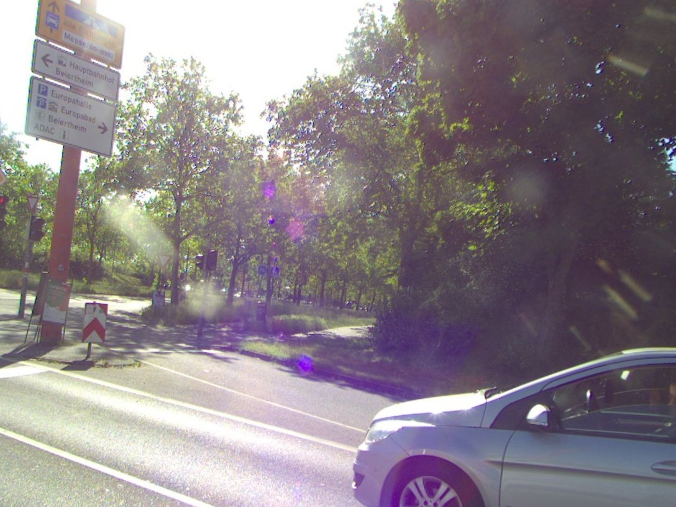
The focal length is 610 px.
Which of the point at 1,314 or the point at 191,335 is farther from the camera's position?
the point at 191,335

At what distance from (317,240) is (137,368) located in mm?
23359

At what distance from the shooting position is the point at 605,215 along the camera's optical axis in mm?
12011

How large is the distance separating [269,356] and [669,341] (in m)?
9.16

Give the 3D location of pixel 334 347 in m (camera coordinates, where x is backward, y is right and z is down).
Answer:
(-21.43, -0.15, 3.16)

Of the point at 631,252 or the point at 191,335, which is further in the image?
the point at 191,335

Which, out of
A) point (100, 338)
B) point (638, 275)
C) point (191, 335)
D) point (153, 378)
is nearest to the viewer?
point (153, 378)

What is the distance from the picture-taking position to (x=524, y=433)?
394cm

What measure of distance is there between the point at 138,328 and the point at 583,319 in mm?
14674

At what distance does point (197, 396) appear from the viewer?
9110 millimetres

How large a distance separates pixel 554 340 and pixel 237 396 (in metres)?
7.85

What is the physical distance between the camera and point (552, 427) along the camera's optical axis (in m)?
3.84

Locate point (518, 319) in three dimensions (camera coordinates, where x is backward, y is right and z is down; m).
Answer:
(-15.93, 4.50, 1.62)

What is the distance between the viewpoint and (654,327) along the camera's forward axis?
43.9 ft

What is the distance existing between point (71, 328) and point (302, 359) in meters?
7.57

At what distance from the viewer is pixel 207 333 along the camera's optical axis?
22927 mm

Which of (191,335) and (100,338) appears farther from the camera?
(191,335)

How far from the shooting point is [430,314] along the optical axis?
17.1 m

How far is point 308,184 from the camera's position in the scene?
3021cm

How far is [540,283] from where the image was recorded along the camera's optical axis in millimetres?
16633

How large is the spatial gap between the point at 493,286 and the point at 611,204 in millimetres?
6725

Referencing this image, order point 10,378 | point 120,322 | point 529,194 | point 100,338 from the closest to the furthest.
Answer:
point 10,378, point 100,338, point 529,194, point 120,322

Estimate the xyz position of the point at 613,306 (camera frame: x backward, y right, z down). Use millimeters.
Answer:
(-15980, 6792, 1308)
